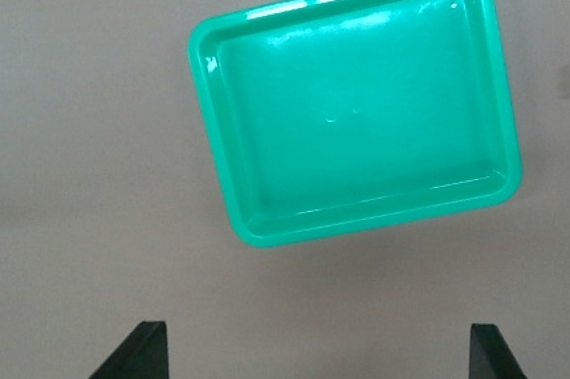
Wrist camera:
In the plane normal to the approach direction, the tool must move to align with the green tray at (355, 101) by 13 mm right and 70 mm up.
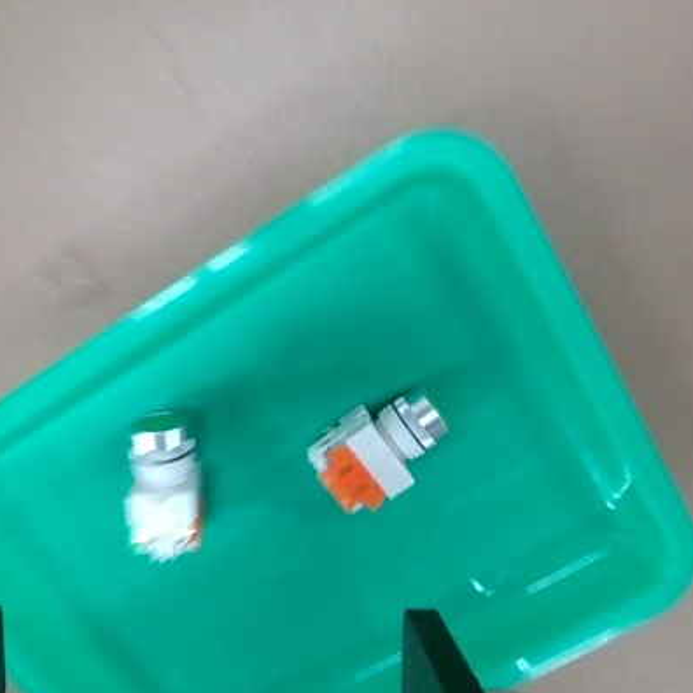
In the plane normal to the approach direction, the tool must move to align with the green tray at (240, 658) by 5 mm right and 116 mm down.
